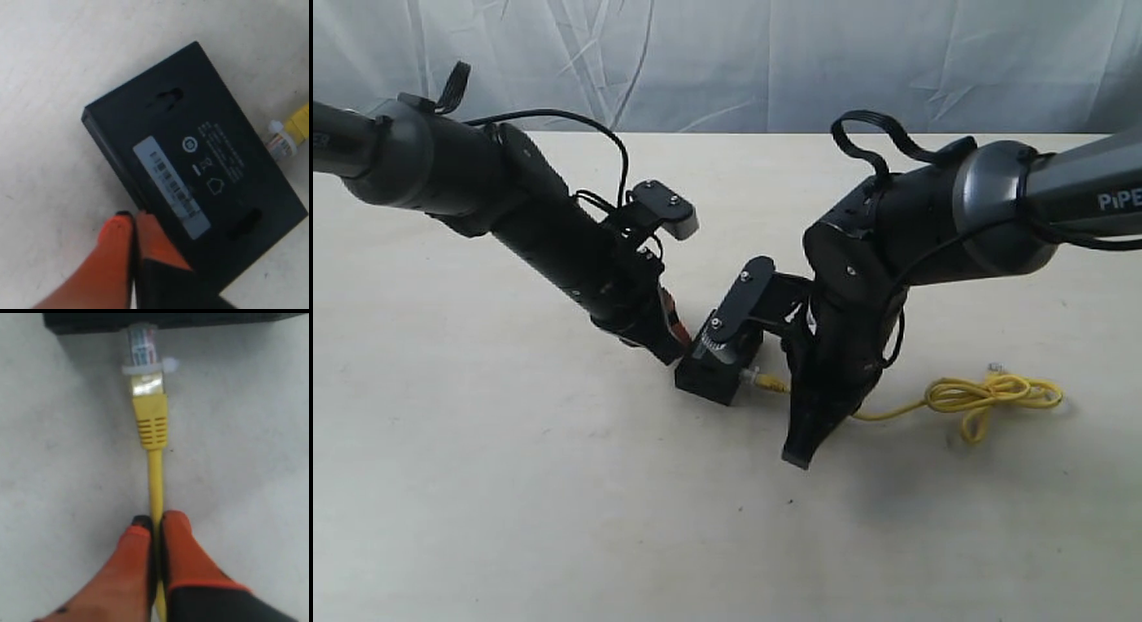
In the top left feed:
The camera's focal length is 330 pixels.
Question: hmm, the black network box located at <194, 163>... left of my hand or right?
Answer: right

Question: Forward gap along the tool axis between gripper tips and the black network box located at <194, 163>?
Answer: roughly 0.3 in

